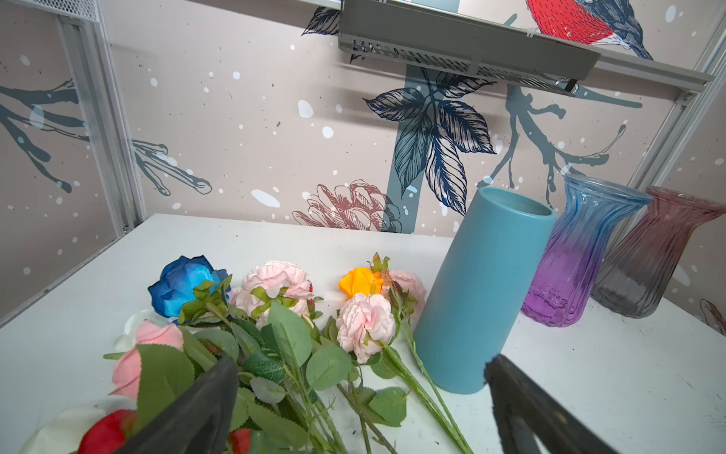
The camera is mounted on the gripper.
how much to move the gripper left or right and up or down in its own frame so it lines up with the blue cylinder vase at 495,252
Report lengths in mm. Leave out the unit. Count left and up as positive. [-126, -42]
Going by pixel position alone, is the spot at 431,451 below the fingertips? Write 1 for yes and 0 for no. 1
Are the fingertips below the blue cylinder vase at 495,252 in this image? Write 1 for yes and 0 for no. 1
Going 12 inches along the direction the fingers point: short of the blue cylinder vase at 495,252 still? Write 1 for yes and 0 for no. 0
